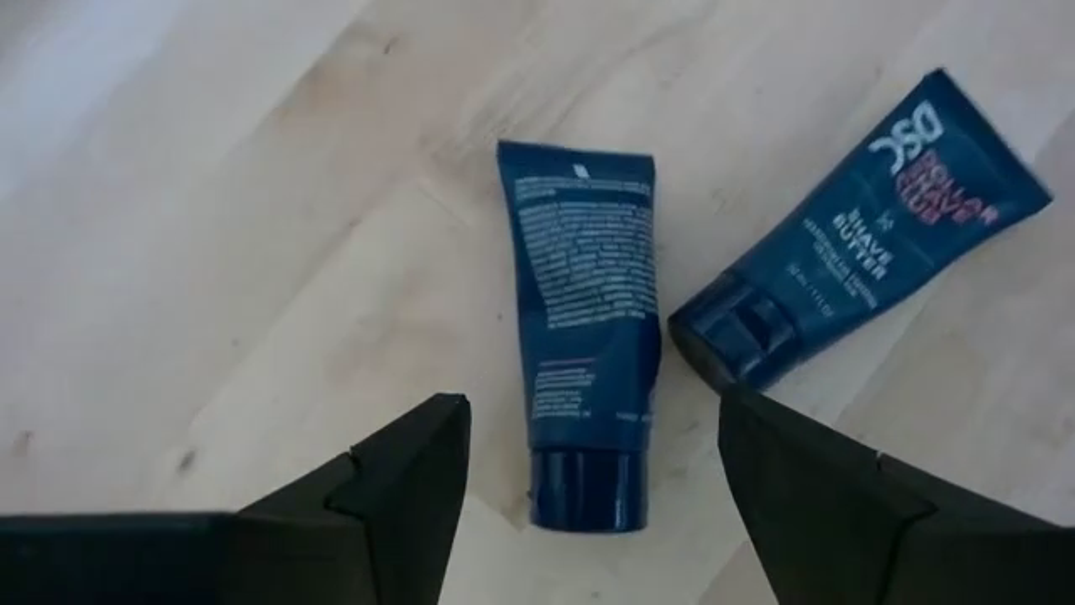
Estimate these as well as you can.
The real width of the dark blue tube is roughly 3.4 cm.
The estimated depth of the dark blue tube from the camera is 12.9 cm.
